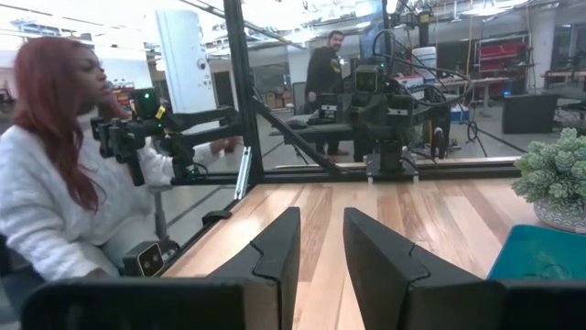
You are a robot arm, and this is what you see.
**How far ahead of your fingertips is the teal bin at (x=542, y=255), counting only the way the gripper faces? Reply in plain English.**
The approach depth from the fingertips to the teal bin is about 0.184m.

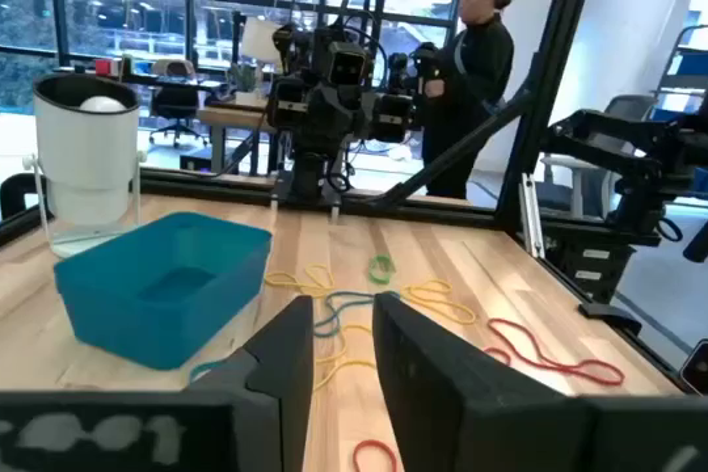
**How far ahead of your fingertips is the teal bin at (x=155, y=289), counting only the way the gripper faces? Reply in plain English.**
The approach depth from the fingertips to the teal bin is about 0.315m.

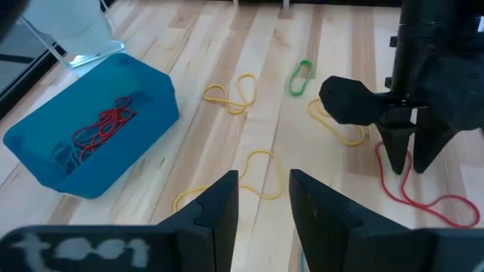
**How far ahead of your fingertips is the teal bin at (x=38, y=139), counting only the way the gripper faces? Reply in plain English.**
The approach depth from the fingertips to the teal bin is about 0.206m.

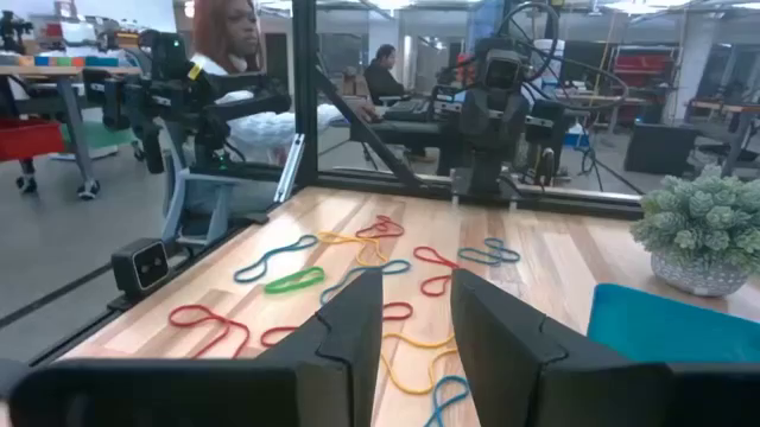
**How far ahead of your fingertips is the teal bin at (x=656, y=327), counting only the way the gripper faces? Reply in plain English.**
The approach depth from the fingertips to the teal bin at (x=656, y=327) is about 0.199m.

